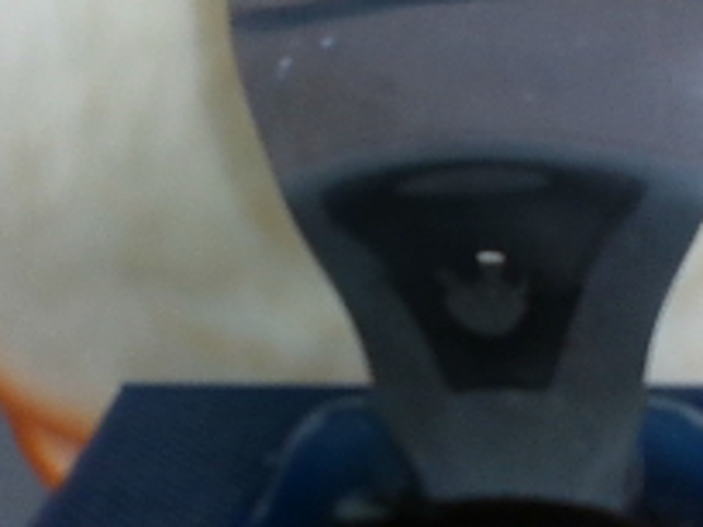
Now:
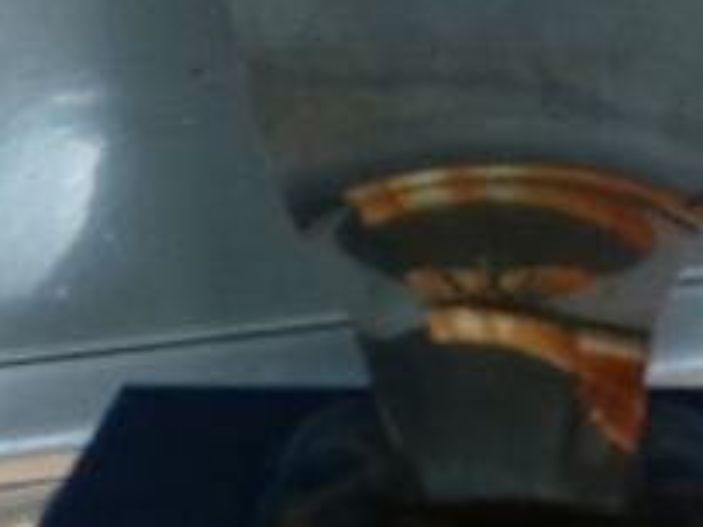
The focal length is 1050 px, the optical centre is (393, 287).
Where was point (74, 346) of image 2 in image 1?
out of view
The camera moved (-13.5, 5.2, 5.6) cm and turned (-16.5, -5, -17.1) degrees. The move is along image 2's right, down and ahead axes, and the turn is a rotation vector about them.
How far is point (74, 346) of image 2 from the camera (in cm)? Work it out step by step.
In image 1: out of view, so can't triangulate
Depth by eye ~ 10.6 cm
